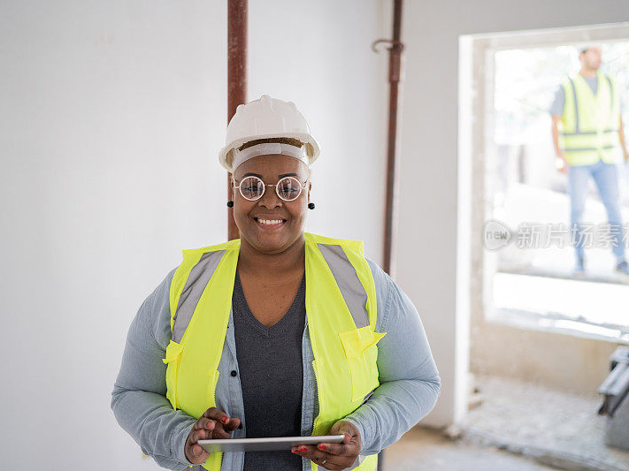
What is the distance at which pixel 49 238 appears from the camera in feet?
5.89

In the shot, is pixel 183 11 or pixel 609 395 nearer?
pixel 183 11

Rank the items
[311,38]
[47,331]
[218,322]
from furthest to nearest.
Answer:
[311,38] → [47,331] → [218,322]

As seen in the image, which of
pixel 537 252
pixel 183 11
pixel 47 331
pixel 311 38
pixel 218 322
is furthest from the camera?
pixel 537 252

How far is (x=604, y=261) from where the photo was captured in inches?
162

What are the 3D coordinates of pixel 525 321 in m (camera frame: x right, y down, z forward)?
(1.41, 0.58, 4.27)

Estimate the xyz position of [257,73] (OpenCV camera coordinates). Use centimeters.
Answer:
(-23, -64, 256)

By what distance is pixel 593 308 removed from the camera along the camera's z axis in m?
4.09

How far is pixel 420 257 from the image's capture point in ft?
11.6

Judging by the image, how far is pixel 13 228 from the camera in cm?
170

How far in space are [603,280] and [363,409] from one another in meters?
3.19

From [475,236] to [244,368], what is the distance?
3106mm

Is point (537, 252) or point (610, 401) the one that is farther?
point (537, 252)

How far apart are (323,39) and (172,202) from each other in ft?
4.02

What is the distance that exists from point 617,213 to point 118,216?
3.26m

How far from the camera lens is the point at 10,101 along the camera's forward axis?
5.49ft

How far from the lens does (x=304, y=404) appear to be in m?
1.41

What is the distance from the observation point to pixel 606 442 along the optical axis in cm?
329

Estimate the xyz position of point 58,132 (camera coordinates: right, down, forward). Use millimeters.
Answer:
(-712, -286, 1799)

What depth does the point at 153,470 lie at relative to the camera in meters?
2.21

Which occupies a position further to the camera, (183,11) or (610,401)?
(610,401)

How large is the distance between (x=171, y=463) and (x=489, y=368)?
3.25 meters

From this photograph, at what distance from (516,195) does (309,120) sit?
2.16 m
